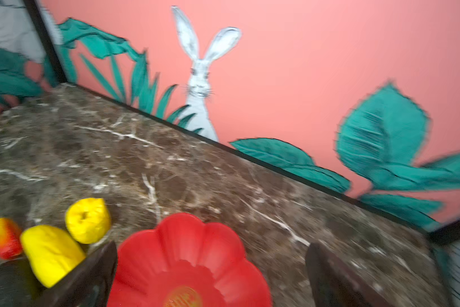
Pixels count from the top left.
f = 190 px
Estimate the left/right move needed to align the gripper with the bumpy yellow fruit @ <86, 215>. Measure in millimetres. left by 218
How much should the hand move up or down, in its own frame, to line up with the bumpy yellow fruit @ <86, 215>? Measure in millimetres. down by 178
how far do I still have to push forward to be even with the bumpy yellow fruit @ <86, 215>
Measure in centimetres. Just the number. 18.8
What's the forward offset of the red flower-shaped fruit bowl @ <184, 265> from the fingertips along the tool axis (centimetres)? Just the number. 14.8
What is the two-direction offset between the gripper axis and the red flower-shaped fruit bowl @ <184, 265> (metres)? left by 0.043 and down by 0.248
